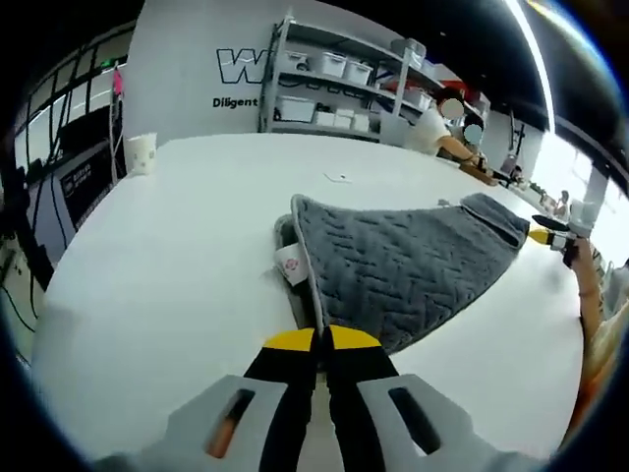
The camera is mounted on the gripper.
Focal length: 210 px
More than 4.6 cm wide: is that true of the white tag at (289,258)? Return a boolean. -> false
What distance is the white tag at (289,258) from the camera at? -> 16.7 cm
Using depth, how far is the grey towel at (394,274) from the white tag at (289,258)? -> 9.0 cm
